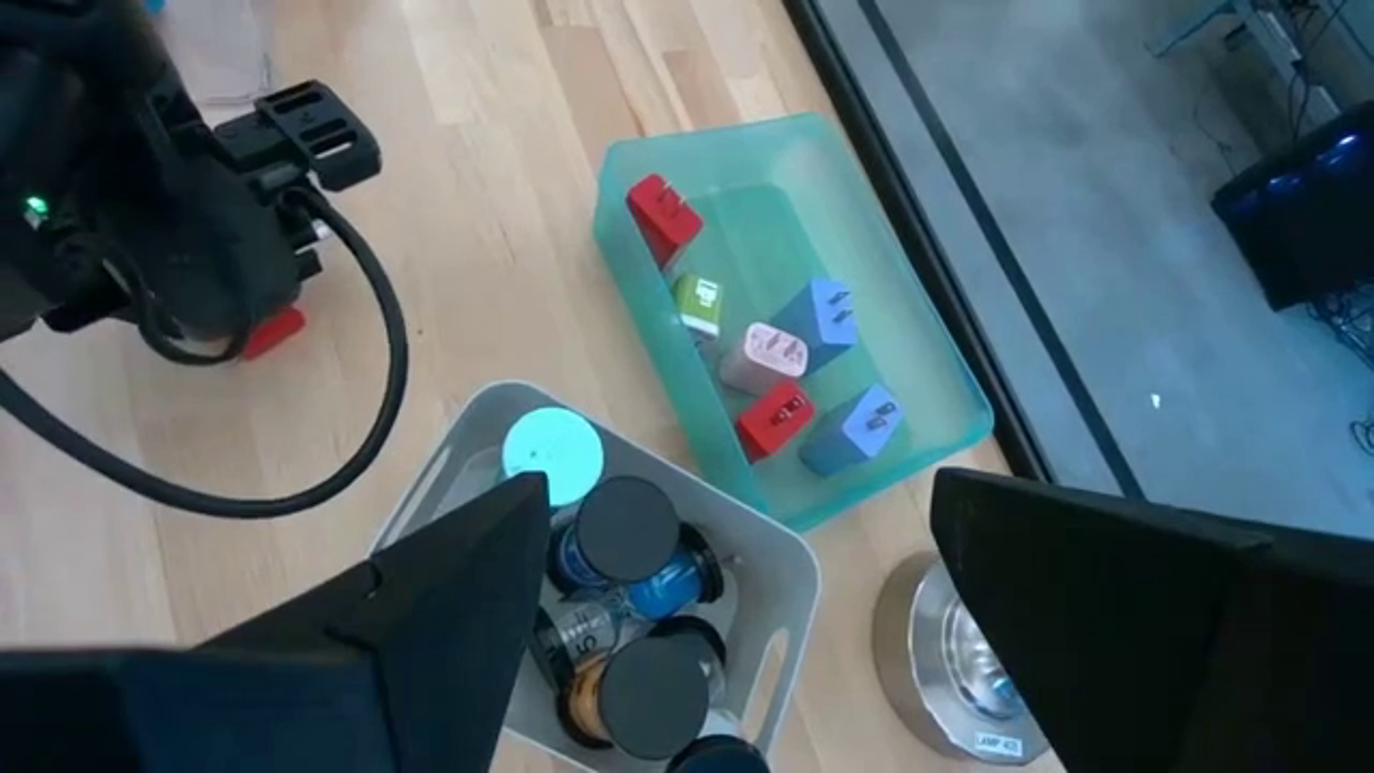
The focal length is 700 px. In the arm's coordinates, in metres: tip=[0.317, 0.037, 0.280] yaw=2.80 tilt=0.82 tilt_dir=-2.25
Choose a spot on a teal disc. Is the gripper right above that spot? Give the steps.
Teal disc: at (554, 449)
Spot straight below the gripper: (521, 625)
Gap right in the image ~ -0.004 m
Gap up in the image ~ 0.065 m
Image right, in the arm's axes = (cos(yaw), sin(yaw)) = (cos(2.80), sin(2.80)) = (-0.942, 0.335)
Image up, in the arm's axes = (-sin(yaw), cos(yaw)) = (-0.335, -0.942)
Move = gap right * image right + gap up * image up = -0.004 * (-0.942, 0.335) + 0.065 * (-0.335, -0.942) = (-0.018, -0.063) m
Goal = tip + move = (0.317, 0.037) + (-0.018, -0.063) = (0.299, -0.026) m
Distance to move = sqrt((-0.018)**2 + (-0.063)**2) = 0.066 m
Lined up (within 0.02 m)? 0.066 >= 0.02, so no
